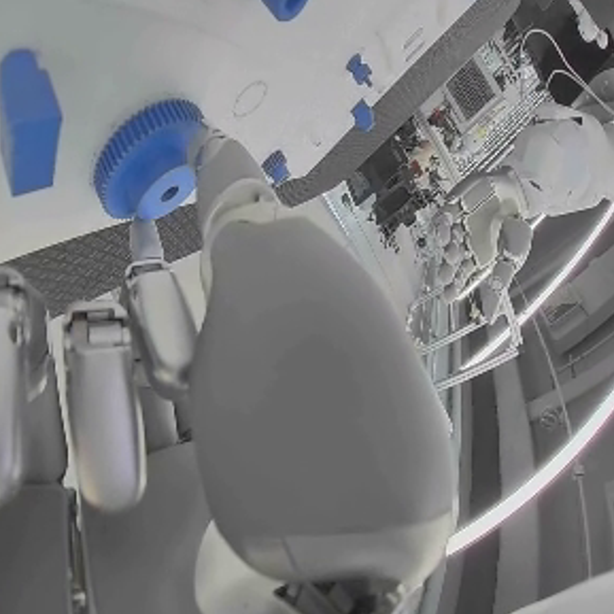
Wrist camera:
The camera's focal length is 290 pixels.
(1) Is the surface at (x=411, y=5) nearer the camera than the surface at (x=209, y=41), or is it the reverse?
Solution: The surface at (x=209, y=41) is the nearer one.
(2) Looking at this photo, what's the depth of the surface at (x=168, y=236) in centimetres?
Solution: Maybe 22.9 cm.
(3) Work out how far the surface at (x=168, y=236) is from the surface at (x=145, y=28). Report lengths in centimetres.
Solution: Best guess: 19.0 cm.
(4) From the camera, how far is the surface at (x=247, y=139) in centimetres?
Solution: Close to 17.2 cm.
